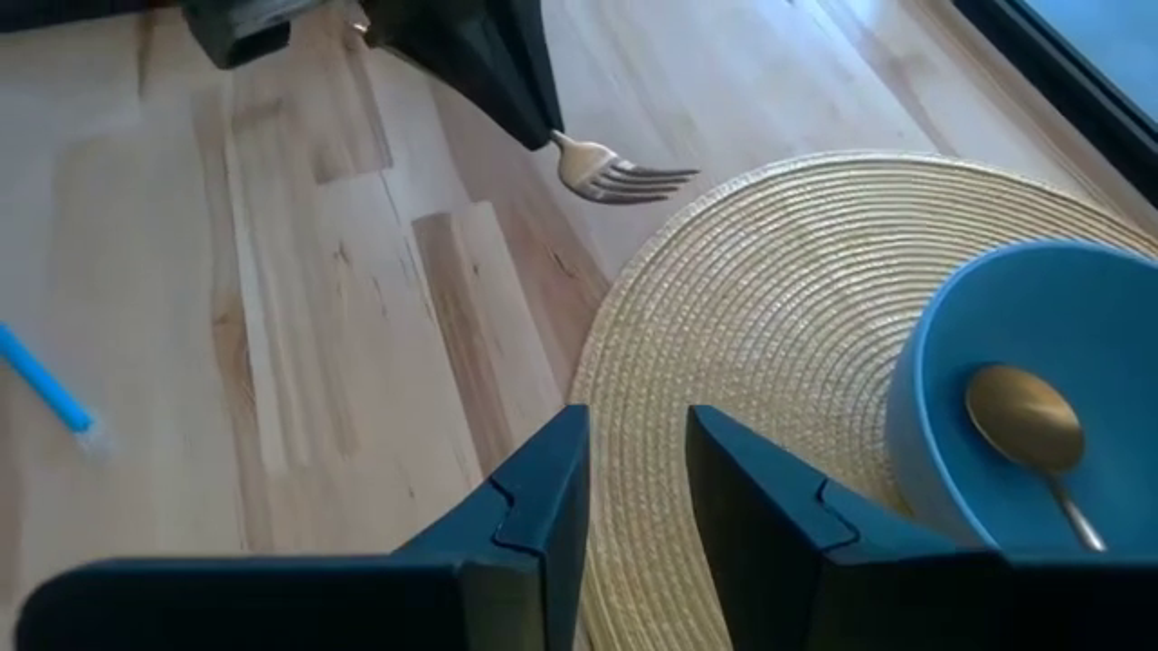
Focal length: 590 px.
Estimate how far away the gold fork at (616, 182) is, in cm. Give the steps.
Actual size ≈ 1.8 cm
Edge pixels: (611, 203), (623, 159)
Size in pixels = sqrt((623 - 611)^2 + (203 - 159)^2) = 46 px
Distance from the camera = focal length * actual size / size in pixels = 590 * 1.8 / 46 = 23.1 cm
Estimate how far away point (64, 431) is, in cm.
25.7
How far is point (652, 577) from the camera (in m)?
0.237
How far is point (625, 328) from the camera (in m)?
0.290
